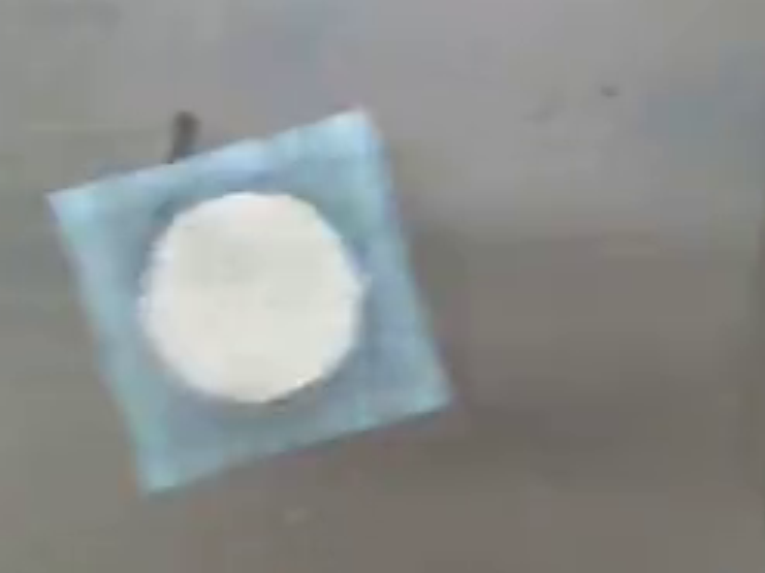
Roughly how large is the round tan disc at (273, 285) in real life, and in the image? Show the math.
Real size ≈ 8.4 cm
Opposite edges: (152, 346), (346, 249)
Size in pixels = √((346 − 152)² + (346 − 249)²) = 217 px
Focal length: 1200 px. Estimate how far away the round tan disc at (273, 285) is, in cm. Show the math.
Distance from the camera = focal length × real size ÷ size in pixels = 1200 × 8.4 ÷ 217 = 46.5 cm
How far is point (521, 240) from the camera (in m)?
0.59
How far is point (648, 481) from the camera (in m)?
0.62
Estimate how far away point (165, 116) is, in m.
0.58
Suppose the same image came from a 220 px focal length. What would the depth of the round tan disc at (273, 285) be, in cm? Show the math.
Distance from the camera = focal length × real size ÷ size in pixels = 220 × 8.4 ÷ 217 = 8.5 cm
